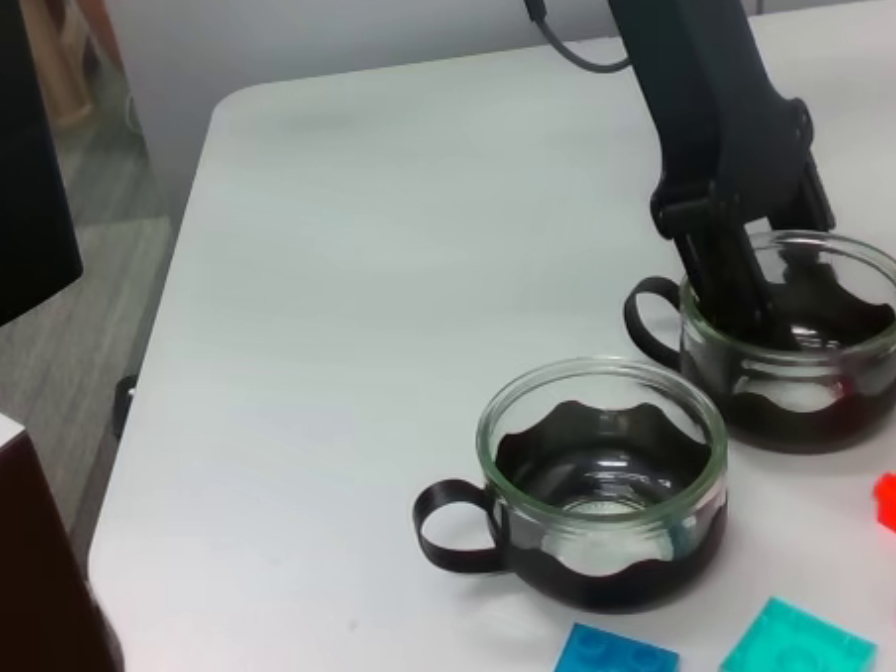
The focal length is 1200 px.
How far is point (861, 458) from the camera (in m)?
0.408
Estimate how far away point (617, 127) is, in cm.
61.8
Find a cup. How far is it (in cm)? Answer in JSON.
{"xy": [603, 452], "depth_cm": 40.5}
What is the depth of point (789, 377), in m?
0.395
